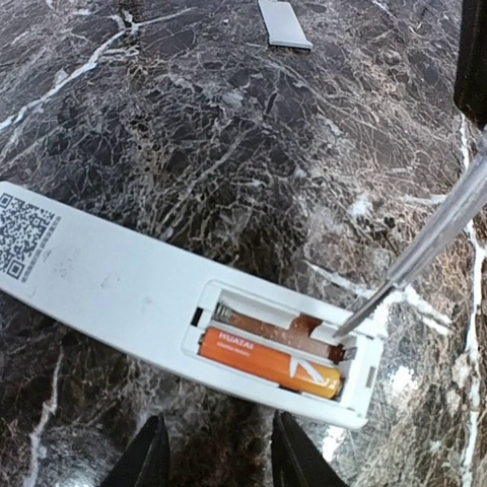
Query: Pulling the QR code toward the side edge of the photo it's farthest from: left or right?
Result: Right.
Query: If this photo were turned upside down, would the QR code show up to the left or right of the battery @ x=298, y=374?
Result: Right.
